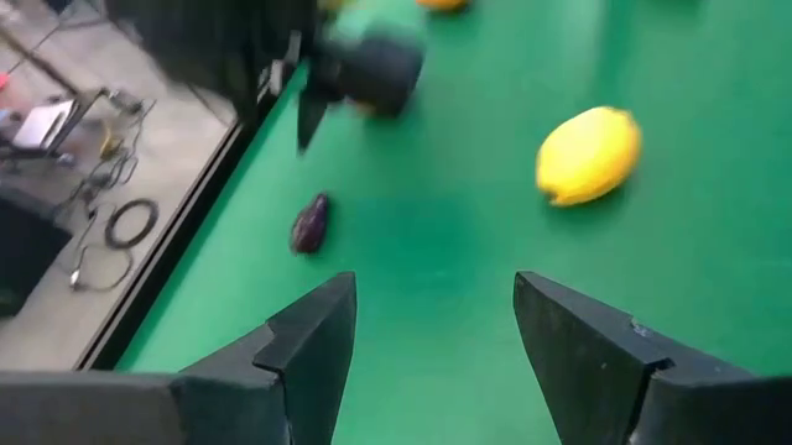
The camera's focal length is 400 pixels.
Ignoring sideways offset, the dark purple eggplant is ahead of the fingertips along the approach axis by 0.192 m.
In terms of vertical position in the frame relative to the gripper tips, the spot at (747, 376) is further down.
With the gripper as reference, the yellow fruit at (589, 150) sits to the right.
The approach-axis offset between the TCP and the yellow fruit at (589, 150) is 0.137 m.
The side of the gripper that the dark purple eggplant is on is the left.
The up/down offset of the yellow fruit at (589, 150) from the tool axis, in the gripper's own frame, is 0.018 m up.
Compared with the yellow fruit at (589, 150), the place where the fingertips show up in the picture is lower.
